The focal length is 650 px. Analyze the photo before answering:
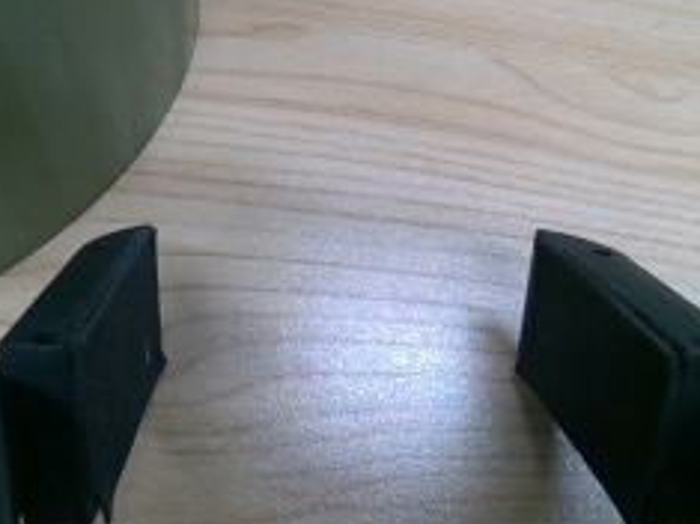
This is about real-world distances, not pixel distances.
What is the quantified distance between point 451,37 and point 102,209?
0.281 feet

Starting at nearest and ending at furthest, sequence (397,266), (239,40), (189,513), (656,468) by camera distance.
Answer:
(656,468) < (189,513) < (397,266) < (239,40)

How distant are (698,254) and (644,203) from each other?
13 millimetres

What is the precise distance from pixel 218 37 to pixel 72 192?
53 mm

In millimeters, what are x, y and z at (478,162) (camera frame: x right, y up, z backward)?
(25, 20, -131)

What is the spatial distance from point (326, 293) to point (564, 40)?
0.276 ft

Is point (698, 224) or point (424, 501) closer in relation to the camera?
point (424, 501)

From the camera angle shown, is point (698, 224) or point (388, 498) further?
point (698, 224)

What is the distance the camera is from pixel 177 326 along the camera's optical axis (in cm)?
11.0

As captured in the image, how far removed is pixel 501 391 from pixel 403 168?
0.05 meters

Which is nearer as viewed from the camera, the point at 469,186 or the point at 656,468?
the point at 656,468

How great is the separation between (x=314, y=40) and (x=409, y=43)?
0.02 m

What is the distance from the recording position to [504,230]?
0.12 m

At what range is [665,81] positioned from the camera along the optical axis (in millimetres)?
146

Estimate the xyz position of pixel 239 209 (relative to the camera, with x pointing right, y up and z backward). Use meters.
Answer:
(-0.021, 0.010, -0.121)

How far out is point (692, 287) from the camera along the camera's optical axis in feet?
0.41

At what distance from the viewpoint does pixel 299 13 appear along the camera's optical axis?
0.15 meters

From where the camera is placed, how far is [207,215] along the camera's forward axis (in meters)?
0.12

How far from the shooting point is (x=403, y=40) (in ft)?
0.48

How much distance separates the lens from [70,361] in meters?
0.06

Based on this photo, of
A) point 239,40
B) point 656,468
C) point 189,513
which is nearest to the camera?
point 656,468

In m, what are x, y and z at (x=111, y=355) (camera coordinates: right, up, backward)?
(-0.027, -0.011, -0.071)

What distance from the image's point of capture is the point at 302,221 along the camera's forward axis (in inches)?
4.78
